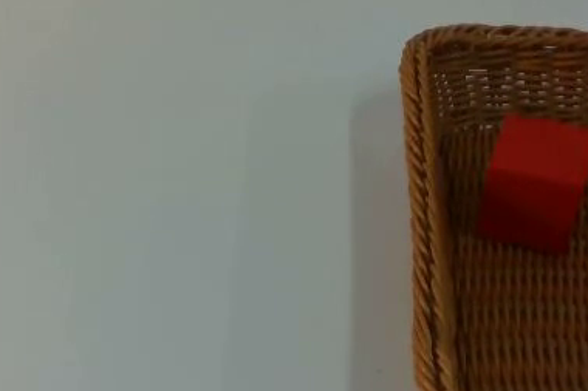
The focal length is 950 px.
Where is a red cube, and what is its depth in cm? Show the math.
Location: (543, 156)
Edge pixels: (521, 245), (551, 119)
Apparent span = √((551 - 521)² + (245 - 119)²) = 130 px
Real span ≈ 6.9 cm
Distance from the camera = focal length × real span / apparent span = 950 × 6.9 / 130 = 50.4 cm
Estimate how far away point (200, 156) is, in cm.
59.1
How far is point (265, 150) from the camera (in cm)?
59.7
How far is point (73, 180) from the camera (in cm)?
57.4
